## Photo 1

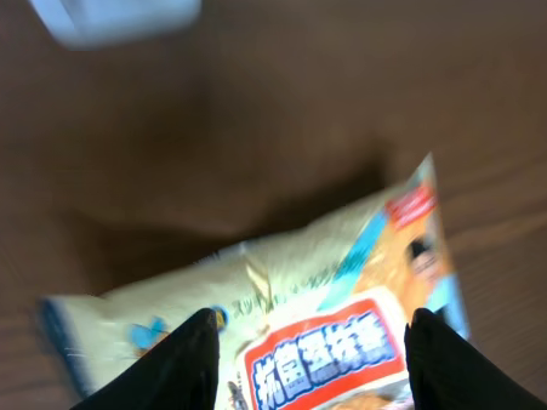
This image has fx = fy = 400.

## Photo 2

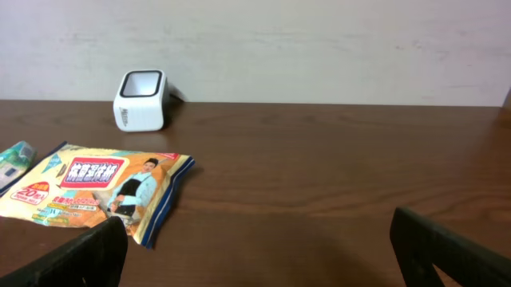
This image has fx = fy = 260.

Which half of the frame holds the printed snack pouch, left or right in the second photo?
left
